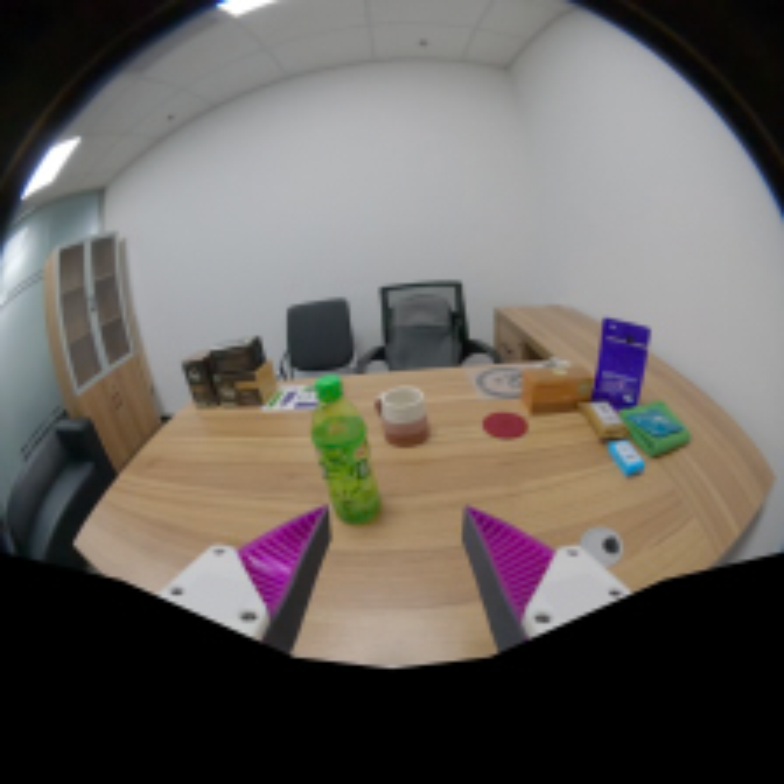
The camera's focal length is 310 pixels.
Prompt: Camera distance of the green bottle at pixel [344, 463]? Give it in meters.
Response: Roughly 0.338 m from the viewpoint.

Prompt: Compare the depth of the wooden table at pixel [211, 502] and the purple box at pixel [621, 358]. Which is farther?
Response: The purple box is the more distant one.

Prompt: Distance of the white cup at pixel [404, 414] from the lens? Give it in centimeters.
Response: Its depth is about 50.6 cm.

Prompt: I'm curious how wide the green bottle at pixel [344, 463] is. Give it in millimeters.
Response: Around 56 mm across.

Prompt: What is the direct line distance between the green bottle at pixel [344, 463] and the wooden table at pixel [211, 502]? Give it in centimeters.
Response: I'd say 28.9 cm.

